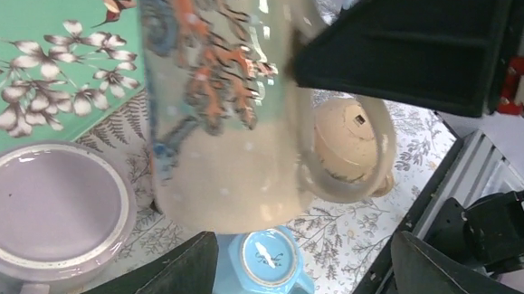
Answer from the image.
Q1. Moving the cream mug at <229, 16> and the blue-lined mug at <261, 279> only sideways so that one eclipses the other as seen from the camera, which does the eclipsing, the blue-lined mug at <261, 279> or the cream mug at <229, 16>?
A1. the cream mug

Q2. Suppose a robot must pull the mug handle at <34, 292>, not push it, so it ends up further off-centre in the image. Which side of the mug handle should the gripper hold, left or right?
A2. left

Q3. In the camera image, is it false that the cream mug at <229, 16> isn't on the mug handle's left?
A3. no

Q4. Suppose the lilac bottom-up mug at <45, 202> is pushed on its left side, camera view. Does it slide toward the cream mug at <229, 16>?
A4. yes

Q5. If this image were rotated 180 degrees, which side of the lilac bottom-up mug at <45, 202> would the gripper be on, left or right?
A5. left

